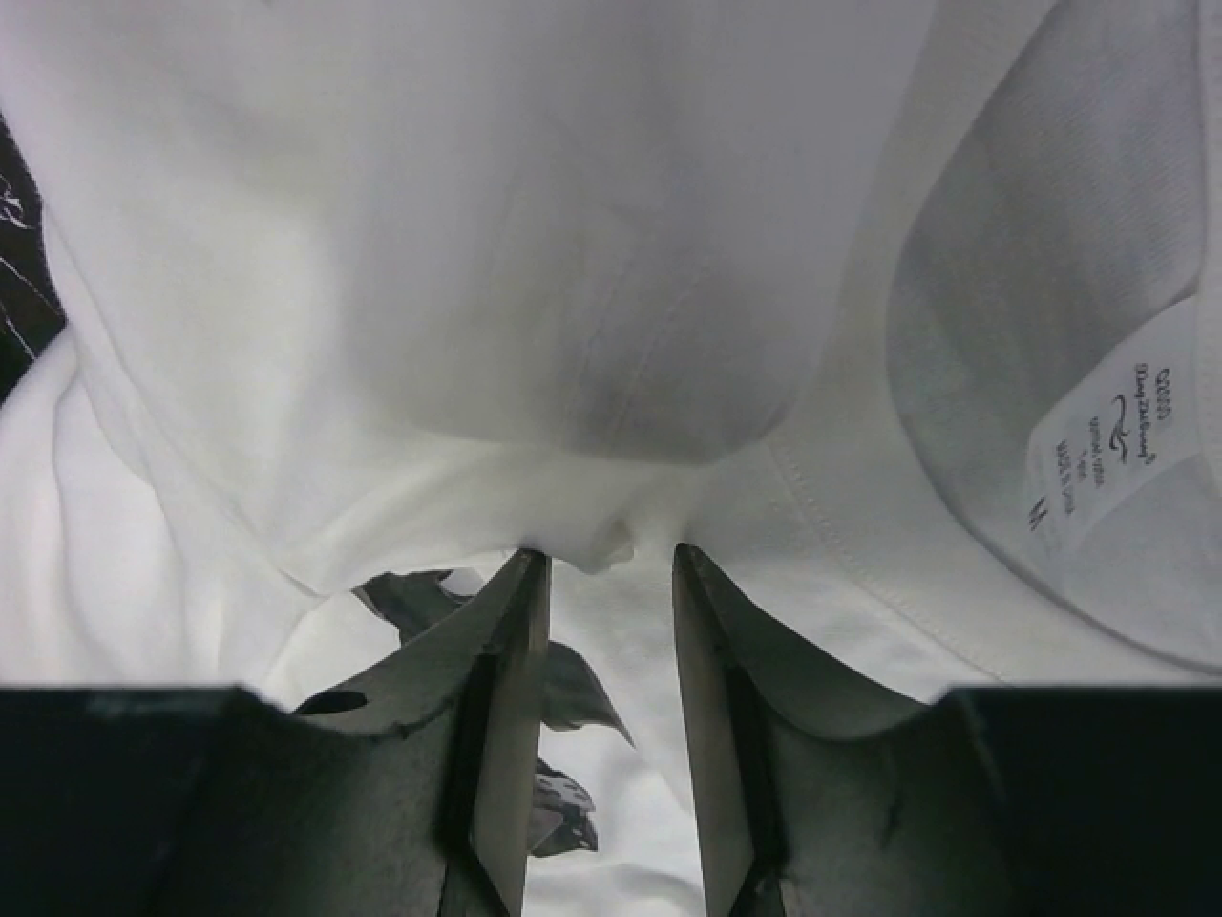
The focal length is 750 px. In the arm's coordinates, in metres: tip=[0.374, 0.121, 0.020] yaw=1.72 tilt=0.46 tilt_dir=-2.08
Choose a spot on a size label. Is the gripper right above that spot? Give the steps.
Size label: at (1121, 428)
Where the gripper would land: (611, 562)
Error right in the image ≈ 0.074 m
Error up in the image ≈ 0.049 m
Image right, in the arm's axes = (cos(yaw), sin(yaw)) = (cos(1.72), sin(1.72)) = (-0.149, 0.989)
Image up, in the arm's axes = (-sin(yaw), cos(yaw)) = (-0.989, -0.149)
Move = error right · image right + error up · image up = 0.074 · (-0.149, 0.989) + 0.049 · (-0.989, -0.149) = (-0.059, 0.066) m
New position = tip + move = (0.374, 0.121) + (-0.059, 0.066) = (0.315, 0.187) m
Distance to move = √((-0.059)² + 0.066²) = 0.089 m
Lined up (within 0.02 m)? 0.089 ≥ 0.02, so no
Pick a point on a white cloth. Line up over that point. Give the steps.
White cloth: at (434, 281)
Where the gripper would land: (611, 562)
Error right in the image ≈ -0.025 m
Error up in the image ≈ 0.058 m
Image right, in the arm's axes = (cos(yaw), sin(yaw)) = (cos(1.72), sin(1.72)) = (-0.149, 0.989)
Image up, in the arm's axes = (-sin(yaw), cos(yaw)) = (-0.989, -0.149)
Move = error right · image right + error up · image up = -0.025 · (-0.149, 0.989) + 0.058 · (-0.989, -0.149) = (-0.054, -0.033) m
New position = tip + move = (0.374, 0.121) + (-0.054, -0.033) = (0.320, 0.088) m
Distance to move = √((-0.054)² + (-0.033)²) = 0.063 m
Already lined up (within 0.02 m)? 0.063 ≥ 0.02, so no
